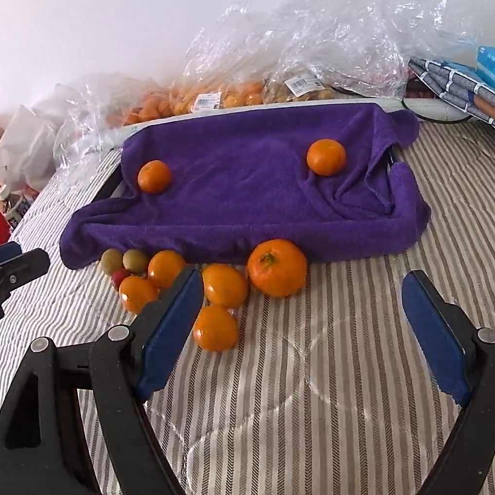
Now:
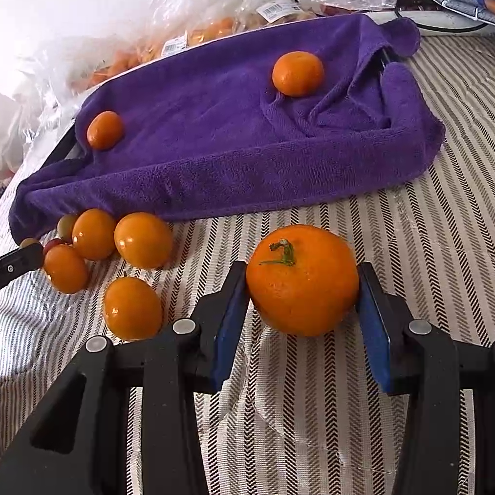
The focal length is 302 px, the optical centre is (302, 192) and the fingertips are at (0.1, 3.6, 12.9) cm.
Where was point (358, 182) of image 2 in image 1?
[371, 249]
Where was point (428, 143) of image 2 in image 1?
[419, 225]
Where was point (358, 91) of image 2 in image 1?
[372, 179]
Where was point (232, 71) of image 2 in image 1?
[266, 141]
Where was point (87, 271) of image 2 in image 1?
[155, 298]
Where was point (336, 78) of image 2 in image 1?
[355, 163]
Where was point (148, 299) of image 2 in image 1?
[230, 326]
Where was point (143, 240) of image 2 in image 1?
[228, 289]
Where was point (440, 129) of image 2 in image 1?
[427, 211]
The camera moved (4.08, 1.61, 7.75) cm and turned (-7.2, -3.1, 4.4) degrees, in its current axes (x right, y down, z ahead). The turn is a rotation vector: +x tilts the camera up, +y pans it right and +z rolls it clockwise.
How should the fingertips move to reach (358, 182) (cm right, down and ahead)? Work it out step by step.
In image 1: (371, 249)
Lens distortion: too large to triangulate
Estimated depth ≈ 14.7 cm
Right of the camera = (x − centre x) × depth / focal length = (358 − 302) × 14.7 / 302 = 2.7 cm
Down from the camera = (y − centre y) × depth / focal length = (182 − 192) × 14.7 / 302 = -0.5 cm
Offset = (right, down, depth) − fingertips = (2.7, -0.5, 14.7) − (0.1, 3.6, 12.9) = (2.6, -4.1, 1.8) cm
Between the fingers? no
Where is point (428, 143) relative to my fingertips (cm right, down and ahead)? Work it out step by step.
In image 1: (419, 225)
Lens distortion: too large to triangulate
Estimated depth ≈ 14.8 cm
Right of the camera ≈ 6.7 cm
Down from the camera ≈ -2.6 cm
Offset = (right, down, depth) − fingertips = (6.7, -2.6, 14.8) − (0.1, 3.6, 12.9) = (6.6, -6.2, 1.9) cm
Between the fingers? no
